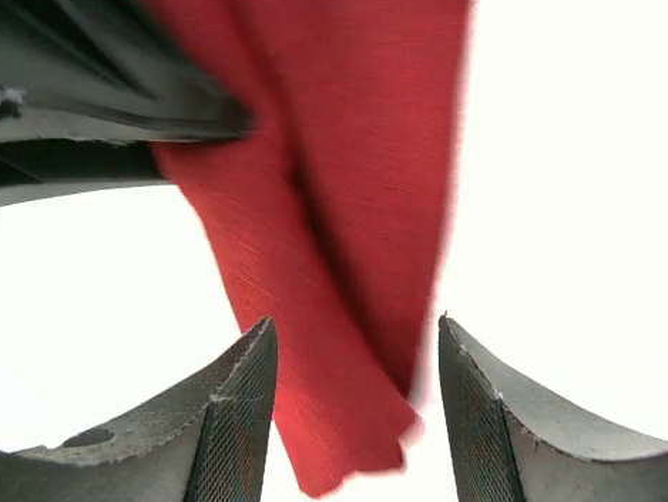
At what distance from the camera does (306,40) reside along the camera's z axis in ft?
0.62

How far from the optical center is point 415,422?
0.631ft

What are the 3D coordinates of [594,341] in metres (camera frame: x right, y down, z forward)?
(0.083, 0.029, 0.172)

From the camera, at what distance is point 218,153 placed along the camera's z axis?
0.613 feet

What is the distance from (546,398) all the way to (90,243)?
23.7cm

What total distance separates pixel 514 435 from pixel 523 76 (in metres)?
0.12

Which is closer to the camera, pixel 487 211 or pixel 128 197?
pixel 487 211

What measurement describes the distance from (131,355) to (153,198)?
3.22 inches

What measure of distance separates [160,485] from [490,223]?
13.8cm

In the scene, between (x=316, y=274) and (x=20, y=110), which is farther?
(x=316, y=274)

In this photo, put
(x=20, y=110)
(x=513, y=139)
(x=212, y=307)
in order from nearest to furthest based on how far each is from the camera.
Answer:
(x=20, y=110) < (x=513, y=139) < (x=212, y=307)

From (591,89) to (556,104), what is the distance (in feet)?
0.03

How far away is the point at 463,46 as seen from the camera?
0.555ft

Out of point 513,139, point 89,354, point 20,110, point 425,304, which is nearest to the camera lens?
point 20,110

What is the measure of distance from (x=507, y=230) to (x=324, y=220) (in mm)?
62

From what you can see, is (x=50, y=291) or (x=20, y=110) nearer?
(x=20, y=110)

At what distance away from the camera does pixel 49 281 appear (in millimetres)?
289

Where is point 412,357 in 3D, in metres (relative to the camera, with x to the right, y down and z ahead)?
(0.028, 0.038, 0.196)

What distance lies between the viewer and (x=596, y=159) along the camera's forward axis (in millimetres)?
159

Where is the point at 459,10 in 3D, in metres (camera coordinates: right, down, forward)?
(0.038, -0.073, 0.167)

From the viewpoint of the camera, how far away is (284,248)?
184mm

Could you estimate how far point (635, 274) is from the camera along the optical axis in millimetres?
162

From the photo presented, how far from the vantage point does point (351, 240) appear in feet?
0.63
